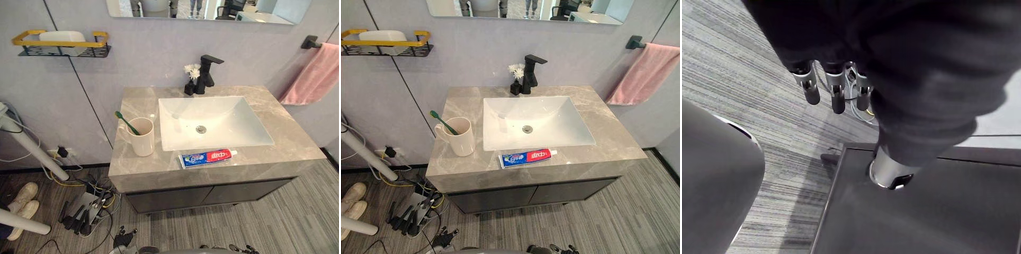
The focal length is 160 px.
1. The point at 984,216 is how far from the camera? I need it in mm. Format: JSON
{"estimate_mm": 142}
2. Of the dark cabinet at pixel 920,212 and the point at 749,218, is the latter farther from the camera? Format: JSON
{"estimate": true}
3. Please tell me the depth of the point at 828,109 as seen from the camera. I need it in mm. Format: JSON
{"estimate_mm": 637}
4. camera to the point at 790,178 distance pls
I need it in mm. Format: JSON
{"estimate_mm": 547}
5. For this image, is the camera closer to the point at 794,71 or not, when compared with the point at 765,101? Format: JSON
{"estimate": true}
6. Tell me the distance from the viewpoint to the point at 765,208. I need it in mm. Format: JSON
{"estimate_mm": 505}
